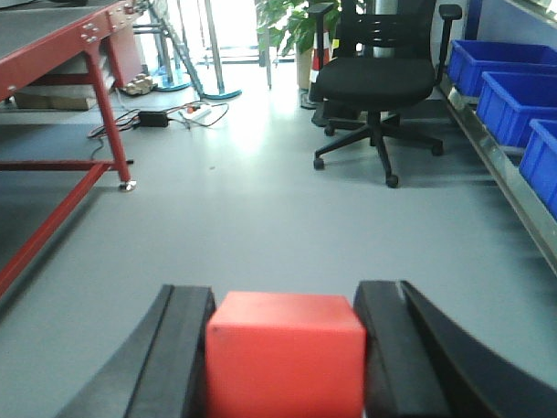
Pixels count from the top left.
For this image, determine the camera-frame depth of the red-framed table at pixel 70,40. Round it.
164 cm.
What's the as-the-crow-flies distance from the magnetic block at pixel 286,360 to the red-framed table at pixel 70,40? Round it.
184 cm.
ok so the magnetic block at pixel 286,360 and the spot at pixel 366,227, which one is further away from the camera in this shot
The spot at pixel 366,227.
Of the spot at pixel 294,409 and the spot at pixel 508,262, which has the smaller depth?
The spot at pixel 294,409.
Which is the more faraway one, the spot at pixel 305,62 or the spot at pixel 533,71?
The spot at pixel 305,62.
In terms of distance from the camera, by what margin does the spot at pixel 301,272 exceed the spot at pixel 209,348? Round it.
149 cm.
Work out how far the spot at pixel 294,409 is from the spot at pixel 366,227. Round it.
170 cm.
